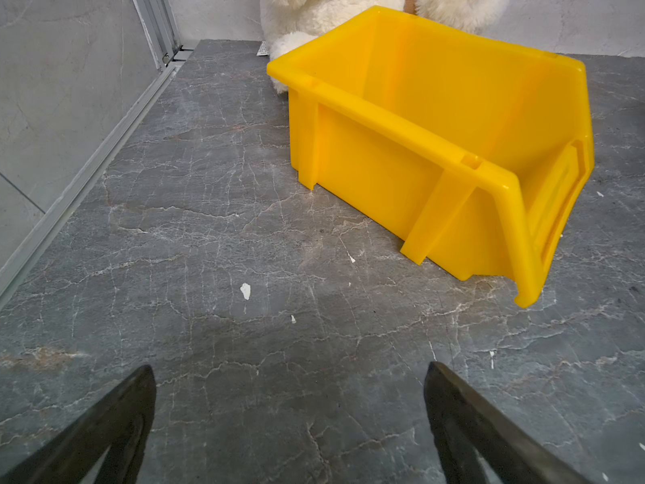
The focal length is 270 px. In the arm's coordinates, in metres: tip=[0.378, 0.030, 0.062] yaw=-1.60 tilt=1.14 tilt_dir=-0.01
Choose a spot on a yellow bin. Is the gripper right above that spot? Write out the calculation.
Yellow bin: at (442, 122)
Spot straight below the gripper: (292, 411)
Offset right in the image ≈ 0.120 m
Offset up in the image ≈ 0.180 m
Image right, in the arm's axes = (cos(yaw), sin(yaw)) = (cos(-1.60), sin(-1.60)) = (-0.029, -1.000)
Image up, in the arm's axes = (-sin(yaw), cos(yaw)) = (1.000, -0.029)
Move = offset right × image right + offset up × image up = 0.120 × (-0.029, -1.000) + 0.180 × (1.000, -0.029) = (0.177, -0.125) m
New position = tip + move = (0.378, 0.030) + (0.177, -0.125) = (0.555, -0.095) m
Distance to move = √(0.177² + (-0.125)²) = 0.217 m
Lined up (within 0.02 m)? 0.217 ≥ 0.02, so no
